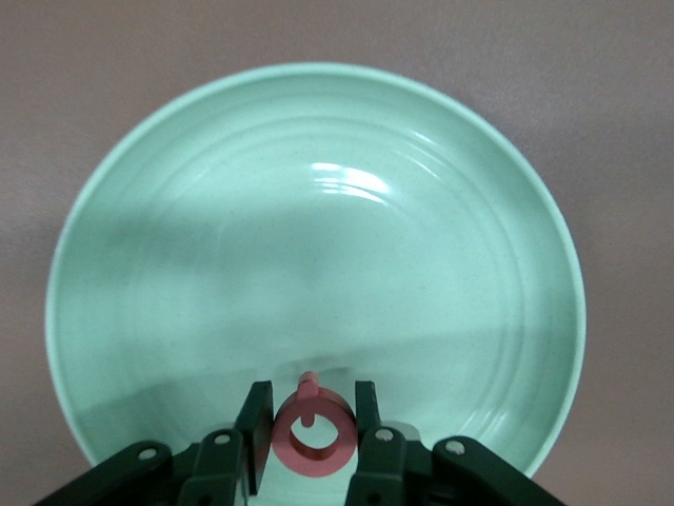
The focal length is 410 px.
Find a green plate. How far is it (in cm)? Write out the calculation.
Pixel: (126, 211)
Edges: (53, 258), (581, 275)
Apparent size = sqrt((581 - 53)**2 + (275 - 258)**2) = 528 px
Physical size ~ 19.1 cm
Depth = focal length * physical size / apparent size = 410 * 19.1 / 528 = 14.8 cm
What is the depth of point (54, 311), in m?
0.15
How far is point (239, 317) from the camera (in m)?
0.17
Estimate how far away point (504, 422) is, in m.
0.16
